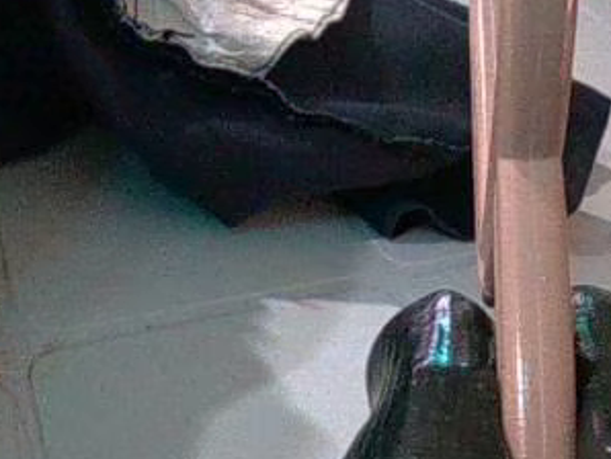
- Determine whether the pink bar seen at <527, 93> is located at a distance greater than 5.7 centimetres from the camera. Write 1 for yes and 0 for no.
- 1
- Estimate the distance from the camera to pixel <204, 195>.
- 23.2 centimetres.
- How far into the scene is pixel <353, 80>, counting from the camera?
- 25.2 centimetres.
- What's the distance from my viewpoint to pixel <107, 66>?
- 21.4 centimetres.
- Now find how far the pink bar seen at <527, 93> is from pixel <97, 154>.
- 18.7 centimetres.
